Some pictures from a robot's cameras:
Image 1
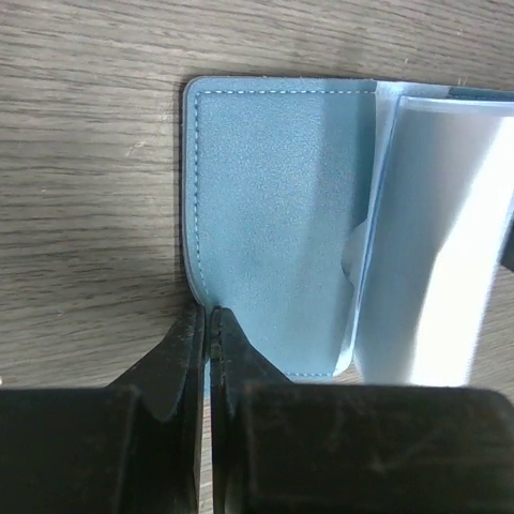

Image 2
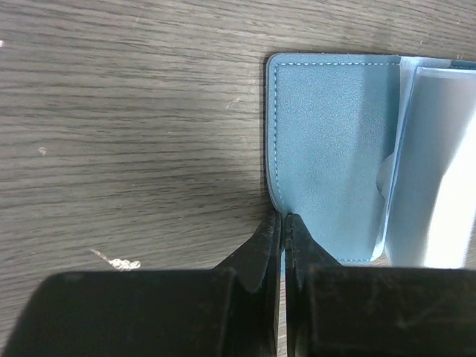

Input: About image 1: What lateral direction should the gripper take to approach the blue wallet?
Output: Right.
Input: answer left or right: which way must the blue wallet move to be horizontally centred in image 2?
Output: Left.
